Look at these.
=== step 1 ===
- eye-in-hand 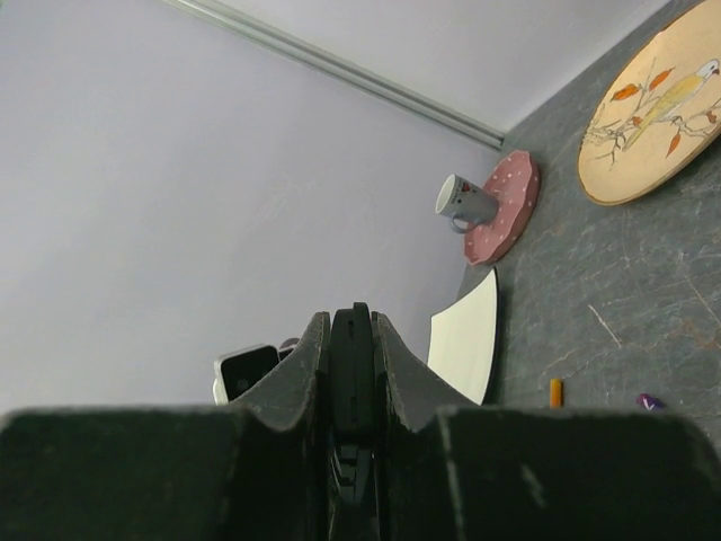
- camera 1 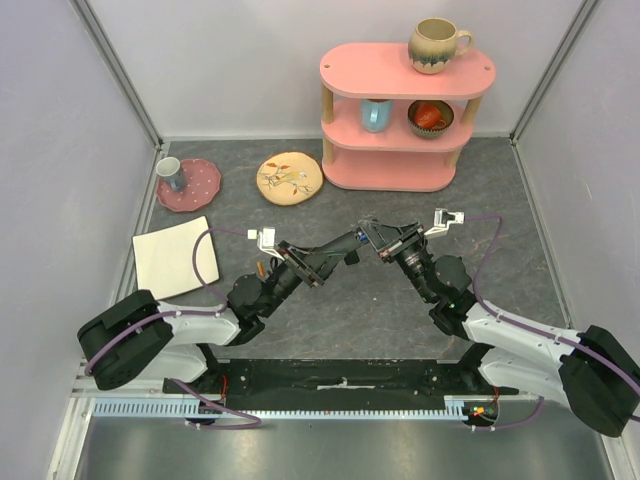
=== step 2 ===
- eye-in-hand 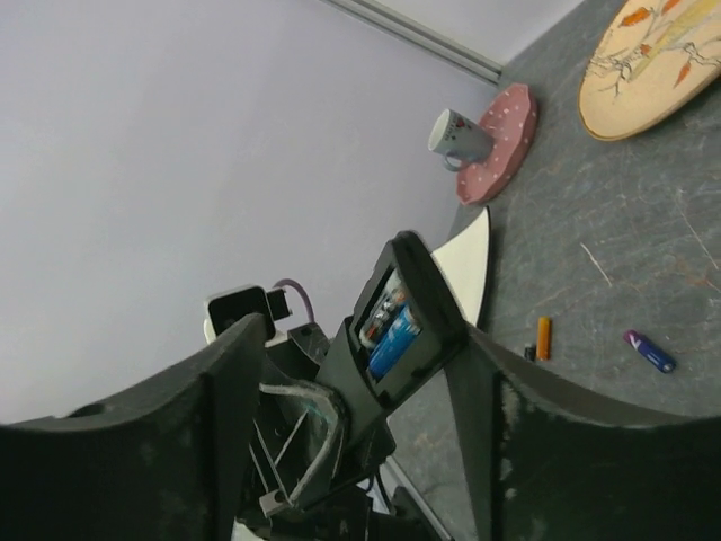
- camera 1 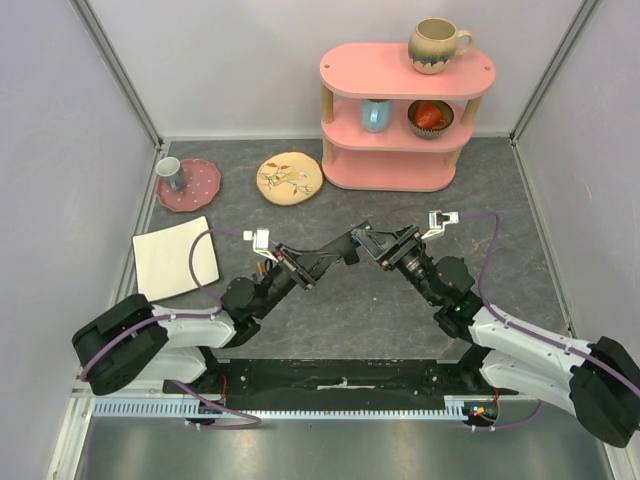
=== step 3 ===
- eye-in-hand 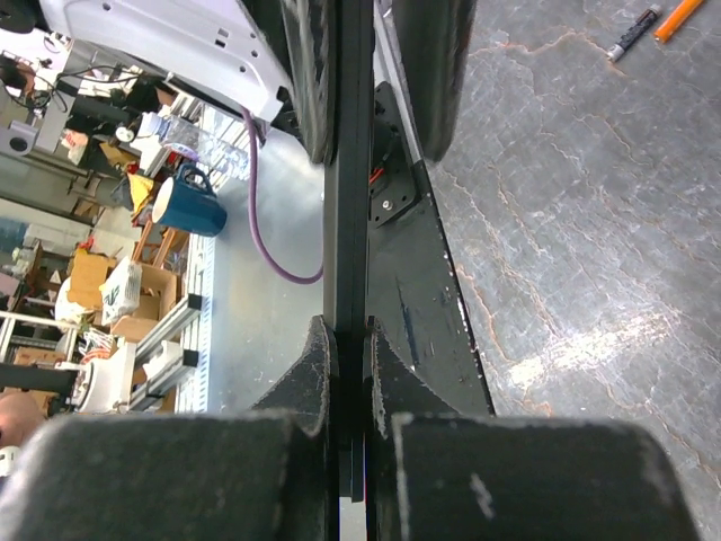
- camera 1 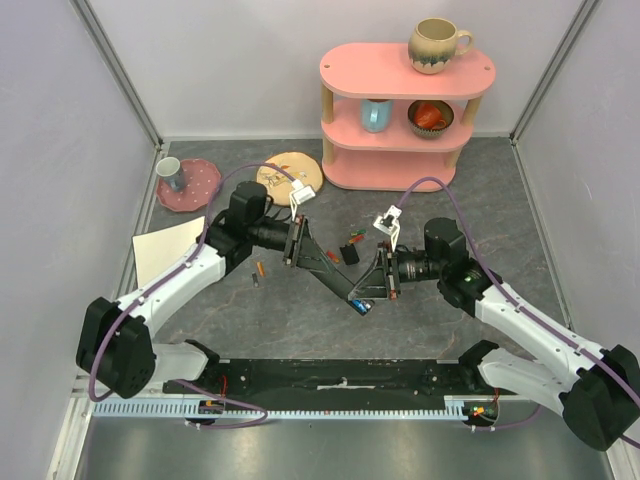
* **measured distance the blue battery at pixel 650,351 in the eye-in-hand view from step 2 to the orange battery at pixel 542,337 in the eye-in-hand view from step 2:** 0.12m
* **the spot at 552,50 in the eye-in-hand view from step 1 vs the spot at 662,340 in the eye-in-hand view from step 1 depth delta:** 0.31m
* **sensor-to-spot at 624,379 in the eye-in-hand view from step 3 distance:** 0.27m
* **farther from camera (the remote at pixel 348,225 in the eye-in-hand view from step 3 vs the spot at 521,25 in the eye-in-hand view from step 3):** the spot at 521,25 in the eye-in-hand view from step 3
